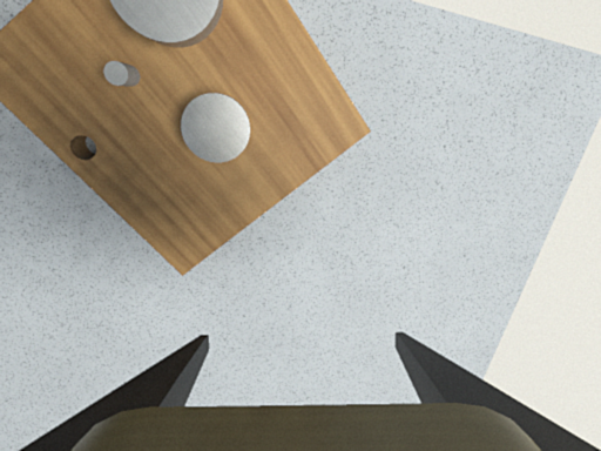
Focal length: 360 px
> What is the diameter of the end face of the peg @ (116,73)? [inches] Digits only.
0.4
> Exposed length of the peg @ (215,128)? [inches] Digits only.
0.6
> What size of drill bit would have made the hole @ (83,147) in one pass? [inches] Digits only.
0.5
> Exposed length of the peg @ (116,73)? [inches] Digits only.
0.8
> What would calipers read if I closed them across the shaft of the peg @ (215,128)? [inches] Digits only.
1.5
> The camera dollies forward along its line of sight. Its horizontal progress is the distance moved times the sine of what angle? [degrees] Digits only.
21
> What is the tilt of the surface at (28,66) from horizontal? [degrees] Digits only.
0
